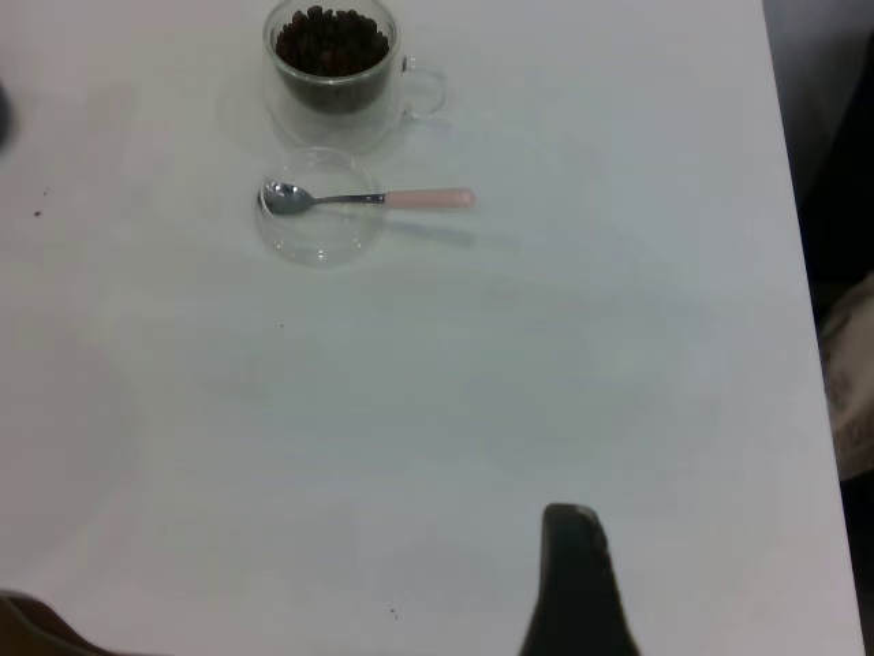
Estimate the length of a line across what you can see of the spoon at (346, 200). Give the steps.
Real size ≈ 14.0 cm
Opposite edges: (263, 198), (471, 205)
Size in pixels = √((471 - 263)² + (205 - 198)²) = 208 px
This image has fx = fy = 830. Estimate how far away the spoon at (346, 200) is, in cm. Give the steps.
Distance from the camera = focal length · real size / size in pixels = 830 · 14.0 / 208 = 55.9 cm
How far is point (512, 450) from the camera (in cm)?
48.7
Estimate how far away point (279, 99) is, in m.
0.589
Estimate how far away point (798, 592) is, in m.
0.454
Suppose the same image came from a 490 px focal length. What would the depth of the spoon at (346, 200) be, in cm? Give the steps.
Distance from the camera = focal length · real size / size in pixels = 490 · 14.0 / 208 = 33.0 cm
